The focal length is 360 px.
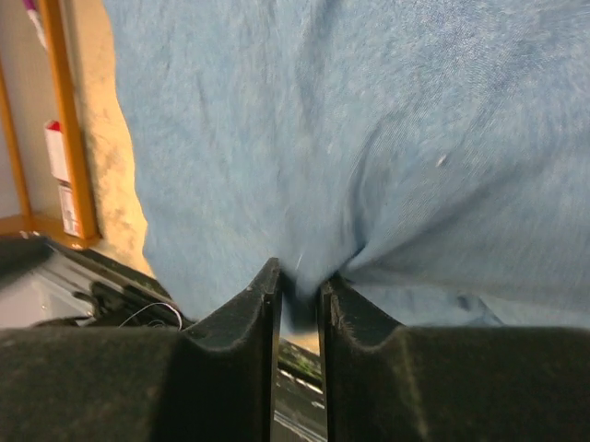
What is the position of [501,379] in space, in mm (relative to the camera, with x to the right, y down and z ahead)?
(17, 13, 31)

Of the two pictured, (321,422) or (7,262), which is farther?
(321,422)

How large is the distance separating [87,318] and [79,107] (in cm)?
27.8

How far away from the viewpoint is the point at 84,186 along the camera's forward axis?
0.474 metres

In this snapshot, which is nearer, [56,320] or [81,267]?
[56,320]

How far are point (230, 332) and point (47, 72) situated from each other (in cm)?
54.3

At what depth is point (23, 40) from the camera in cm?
46.9

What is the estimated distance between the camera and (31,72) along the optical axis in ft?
1.561

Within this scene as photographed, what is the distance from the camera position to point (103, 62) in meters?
0.409

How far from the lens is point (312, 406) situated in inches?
14.90

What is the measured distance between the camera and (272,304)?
9.9cm

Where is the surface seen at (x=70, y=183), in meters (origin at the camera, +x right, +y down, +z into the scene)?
(-0.300, -0.055, 0.466)

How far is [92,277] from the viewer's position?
554 mm

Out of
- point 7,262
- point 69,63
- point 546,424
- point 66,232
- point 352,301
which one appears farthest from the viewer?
point 66,232

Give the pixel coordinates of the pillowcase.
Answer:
(323,120)

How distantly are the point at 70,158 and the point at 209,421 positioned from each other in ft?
1.658

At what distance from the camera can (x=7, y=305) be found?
63.7cm
